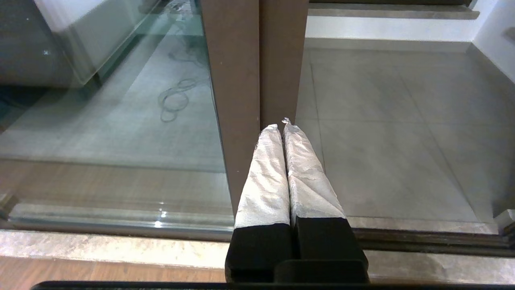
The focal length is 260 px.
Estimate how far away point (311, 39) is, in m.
2.01
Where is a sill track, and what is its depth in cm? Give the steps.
Location: (423, 238)
Opposite edges: (433, 253), (434, 231)
Span in the image = √((434 - 433)² + (253 - 231)²) = 22 px
True span ≈ 9.2 cm
Distance from the camera = focal length × true span / span in the image = 260 × 9.2 / 22 = 108.7 cm
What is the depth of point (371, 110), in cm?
155.4
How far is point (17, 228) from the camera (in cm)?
103.4
